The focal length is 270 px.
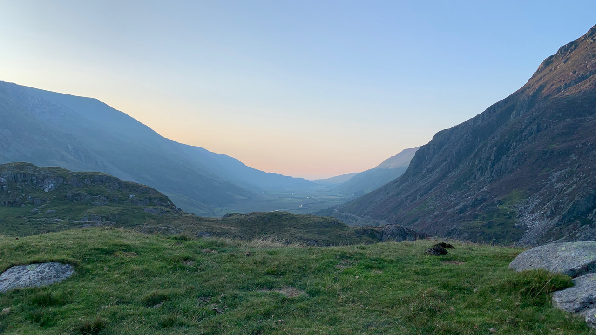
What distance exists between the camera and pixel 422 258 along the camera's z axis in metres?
16.6

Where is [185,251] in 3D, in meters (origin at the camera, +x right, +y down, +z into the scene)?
(-6.90, 5.13, 16.48)

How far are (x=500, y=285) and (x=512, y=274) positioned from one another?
146 cm

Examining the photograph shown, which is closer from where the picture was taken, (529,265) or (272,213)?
(529,265)

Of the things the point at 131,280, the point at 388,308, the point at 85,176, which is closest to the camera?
the point at 388,308

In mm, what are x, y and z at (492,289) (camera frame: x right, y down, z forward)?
(7782, 4874, 10805)

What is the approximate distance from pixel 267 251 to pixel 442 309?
37.5ft

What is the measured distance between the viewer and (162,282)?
12445 mm

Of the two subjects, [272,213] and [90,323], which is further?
[272,213]

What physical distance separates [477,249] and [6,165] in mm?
86440

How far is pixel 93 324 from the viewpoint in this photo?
885cm

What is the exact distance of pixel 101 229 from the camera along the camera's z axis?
21250 mm

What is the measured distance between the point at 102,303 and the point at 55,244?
7.81m

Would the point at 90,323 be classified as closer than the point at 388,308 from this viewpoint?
Yes

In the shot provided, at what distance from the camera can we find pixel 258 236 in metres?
51.7

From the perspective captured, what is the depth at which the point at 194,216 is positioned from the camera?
64812 millimetres

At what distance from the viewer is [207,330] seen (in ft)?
29.5

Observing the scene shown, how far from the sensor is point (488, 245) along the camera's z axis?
2355cm

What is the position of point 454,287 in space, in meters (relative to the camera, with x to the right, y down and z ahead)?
(6.84, 5.27, 11.81)

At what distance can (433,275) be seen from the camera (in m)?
13.4

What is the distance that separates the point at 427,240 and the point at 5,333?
28.3 meters

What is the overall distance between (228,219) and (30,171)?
44.6m

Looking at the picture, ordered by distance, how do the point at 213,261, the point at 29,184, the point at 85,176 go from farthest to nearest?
the point at 85,176 → the point at 29,184 → the point at 213,261
